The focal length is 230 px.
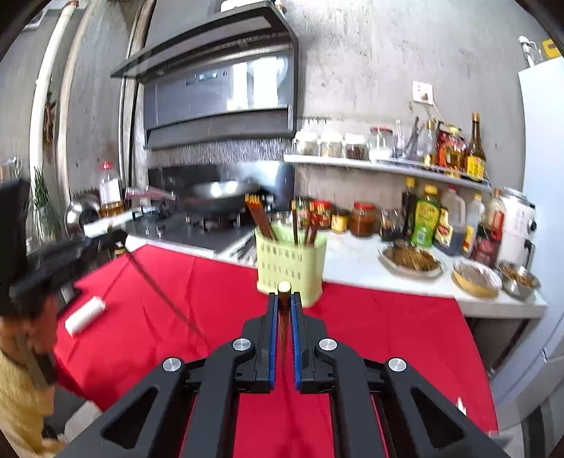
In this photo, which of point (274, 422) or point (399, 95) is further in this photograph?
point (399, 95)

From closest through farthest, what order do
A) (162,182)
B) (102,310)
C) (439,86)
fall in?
1. (102,310)
2. (439,86)
3. (162,182)

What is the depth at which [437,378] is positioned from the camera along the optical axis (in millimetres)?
237

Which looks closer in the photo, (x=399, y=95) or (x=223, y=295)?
(x=223, y=295)

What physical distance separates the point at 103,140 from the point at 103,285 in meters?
1.168

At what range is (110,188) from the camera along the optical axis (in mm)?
1119

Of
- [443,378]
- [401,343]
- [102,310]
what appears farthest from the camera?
[102,310]

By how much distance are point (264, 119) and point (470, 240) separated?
3.145 feet

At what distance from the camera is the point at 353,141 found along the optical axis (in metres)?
0.726

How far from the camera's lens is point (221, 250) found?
0.689 m

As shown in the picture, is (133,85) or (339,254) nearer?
(339,254)

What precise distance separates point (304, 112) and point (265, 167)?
299 millimetres

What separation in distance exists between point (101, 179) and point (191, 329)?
4.385 ft

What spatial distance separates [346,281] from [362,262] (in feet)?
0.425

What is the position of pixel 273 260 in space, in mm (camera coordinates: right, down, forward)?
(-17, 63, 457)

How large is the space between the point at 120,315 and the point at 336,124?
0.937 meters

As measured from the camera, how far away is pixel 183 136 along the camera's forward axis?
3.333 ft

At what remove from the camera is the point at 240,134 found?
3.005 feet

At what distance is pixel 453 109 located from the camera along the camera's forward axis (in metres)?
0.612

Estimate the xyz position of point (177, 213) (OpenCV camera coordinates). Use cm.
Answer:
(-54.2, -8.8, 108.0)

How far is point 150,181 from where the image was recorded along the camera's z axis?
1228 millimetres

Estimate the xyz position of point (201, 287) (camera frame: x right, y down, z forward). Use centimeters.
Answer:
(-19.2, 13.6, 50.1)

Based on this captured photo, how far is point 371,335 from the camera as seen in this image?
0.357 metres
